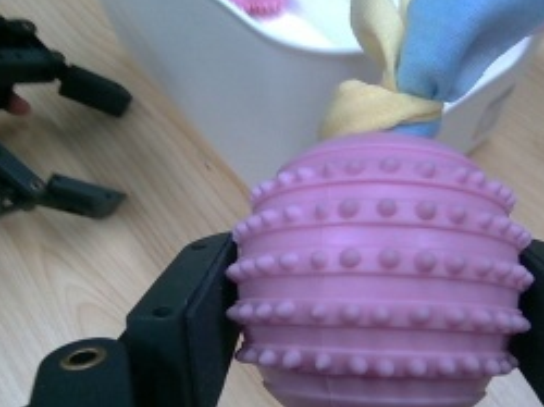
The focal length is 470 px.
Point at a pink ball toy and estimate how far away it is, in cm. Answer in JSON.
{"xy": [379, 275], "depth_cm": 7.1}
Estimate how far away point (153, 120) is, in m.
0.322
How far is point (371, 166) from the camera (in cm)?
7.7
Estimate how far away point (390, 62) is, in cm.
9.0
